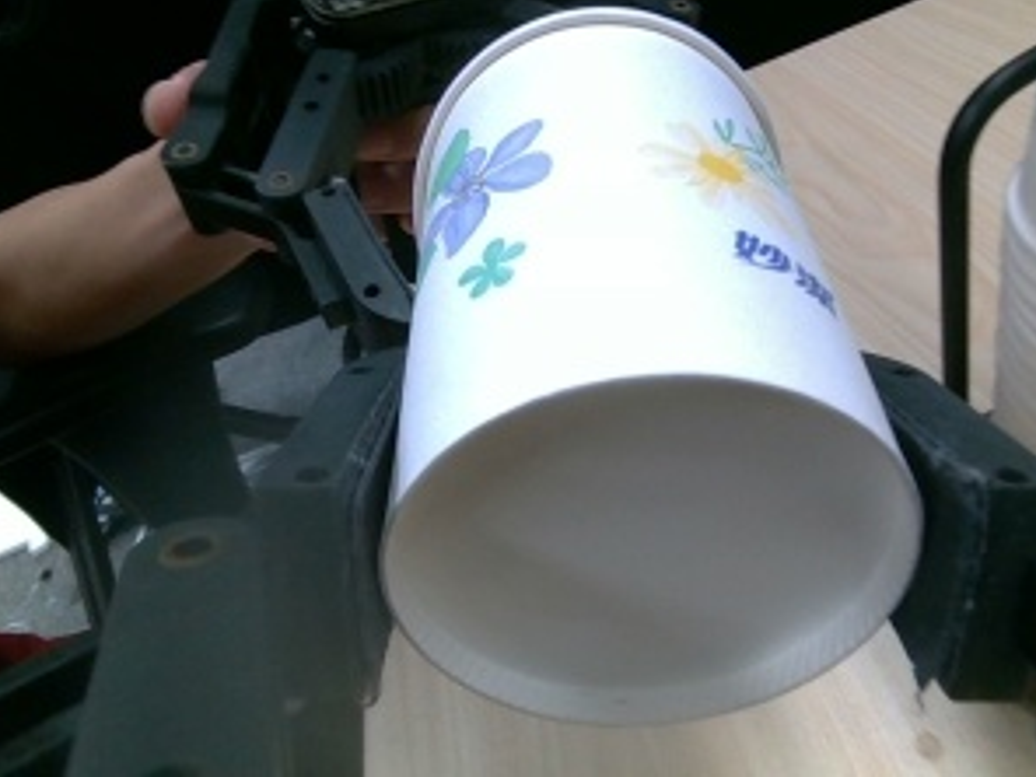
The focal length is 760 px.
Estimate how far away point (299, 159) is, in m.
0.153
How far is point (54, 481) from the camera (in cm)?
116.8
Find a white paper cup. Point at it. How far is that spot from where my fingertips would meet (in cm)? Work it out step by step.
Where the fingertips would meet: at (615, 400), depth: about 11.2 cm
White paper cup: at (656, 516), depth: about 6.5 cm
Ahead = object depth - fingertip depth = 6.5 - 11.2 = -4.7 cm
Right of the fingertips: about 0.0 cm
Down from the fingertips: about 0.7 cm
Total distance = sqrt(ahead^2 + right^2 + down^2) = sqrt((-4.7)^2 + 0.0^2 + 0.7^2) = 4.8 cm
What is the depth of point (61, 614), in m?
1.238
